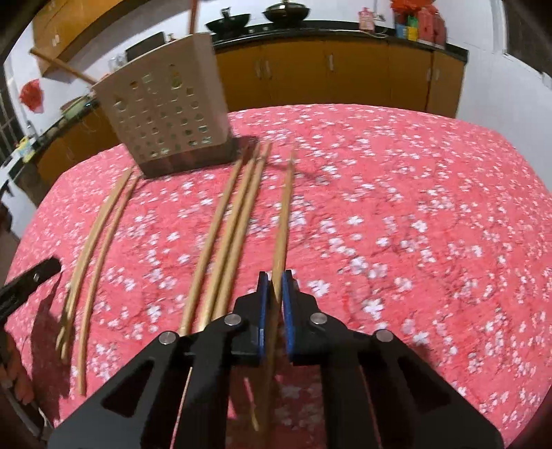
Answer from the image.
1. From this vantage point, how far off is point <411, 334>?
95 mm.
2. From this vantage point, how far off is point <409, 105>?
1123 mm.
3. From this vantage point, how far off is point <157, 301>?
129 mm.
